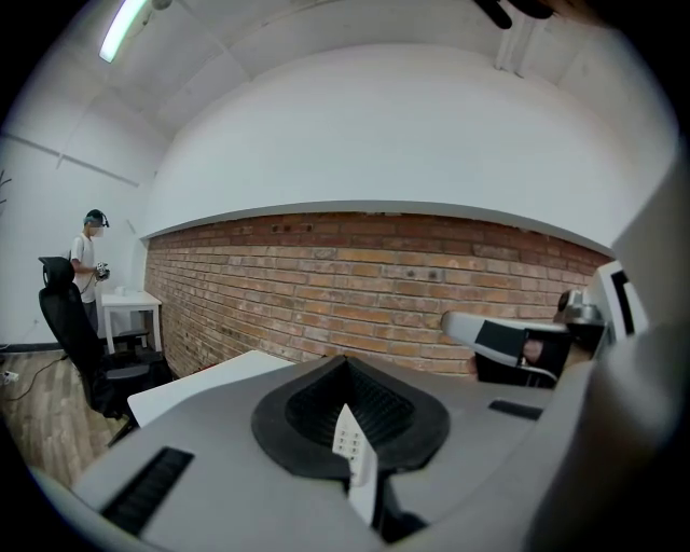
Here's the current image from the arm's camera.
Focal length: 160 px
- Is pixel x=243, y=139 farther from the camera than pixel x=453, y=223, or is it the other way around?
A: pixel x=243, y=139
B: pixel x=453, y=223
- A: pixel x=243, y=139
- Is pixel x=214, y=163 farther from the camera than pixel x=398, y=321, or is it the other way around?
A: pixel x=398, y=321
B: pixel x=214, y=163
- B: pixel x=214, y=163
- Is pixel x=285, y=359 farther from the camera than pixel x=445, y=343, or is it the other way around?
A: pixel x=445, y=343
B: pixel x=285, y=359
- B: pixel x=285, y=359
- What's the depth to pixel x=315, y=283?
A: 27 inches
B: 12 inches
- A: 27 inches
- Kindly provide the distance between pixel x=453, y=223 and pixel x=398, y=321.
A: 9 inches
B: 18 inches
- B: 18 inches
